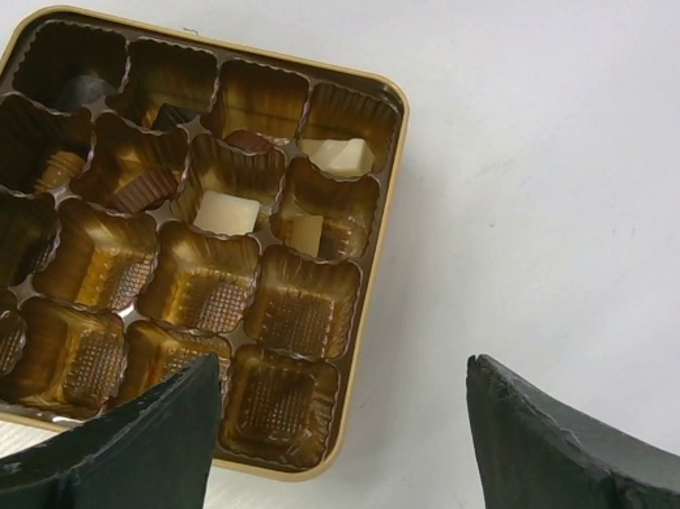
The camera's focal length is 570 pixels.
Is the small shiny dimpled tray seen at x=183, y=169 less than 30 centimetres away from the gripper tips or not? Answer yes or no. yes
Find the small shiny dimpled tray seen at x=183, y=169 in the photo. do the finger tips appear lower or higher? lower
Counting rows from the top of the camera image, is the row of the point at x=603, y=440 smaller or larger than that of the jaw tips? larger
